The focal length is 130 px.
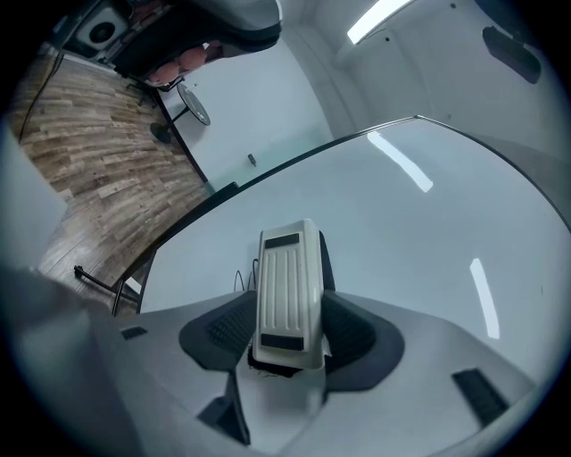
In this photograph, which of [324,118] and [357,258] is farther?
[324,118]

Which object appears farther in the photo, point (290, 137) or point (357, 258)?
point (290, 137)

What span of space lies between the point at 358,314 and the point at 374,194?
5.61 inches

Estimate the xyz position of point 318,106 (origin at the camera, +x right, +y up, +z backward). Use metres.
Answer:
(0.485, 1.996, -1.731)

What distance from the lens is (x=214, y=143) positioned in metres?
1.774

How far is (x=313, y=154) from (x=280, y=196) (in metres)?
0.132

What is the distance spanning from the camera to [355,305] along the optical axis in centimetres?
6.5

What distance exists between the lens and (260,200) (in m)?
0.224

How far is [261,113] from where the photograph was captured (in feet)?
5.513

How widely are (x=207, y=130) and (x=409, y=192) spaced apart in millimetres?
2555

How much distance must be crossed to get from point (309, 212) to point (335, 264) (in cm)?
7.4

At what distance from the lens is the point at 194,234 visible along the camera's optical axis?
24.5 centimetres

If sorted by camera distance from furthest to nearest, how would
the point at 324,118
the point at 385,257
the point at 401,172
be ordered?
the point at 324,118
the point at 401,172
the point at 385,257

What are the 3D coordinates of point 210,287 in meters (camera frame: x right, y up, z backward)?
(-0.101, -0.077, -0.153)

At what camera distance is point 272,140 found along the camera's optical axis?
75.45 inches

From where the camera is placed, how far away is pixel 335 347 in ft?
0.213

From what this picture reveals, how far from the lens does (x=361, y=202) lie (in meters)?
0.146

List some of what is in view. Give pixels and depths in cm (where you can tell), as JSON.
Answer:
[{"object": "floor", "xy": [98, 151]}, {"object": "whiteboard", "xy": [401, 241], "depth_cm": 10.4}, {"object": "eraser", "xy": [288, 300], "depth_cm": 9.0}]
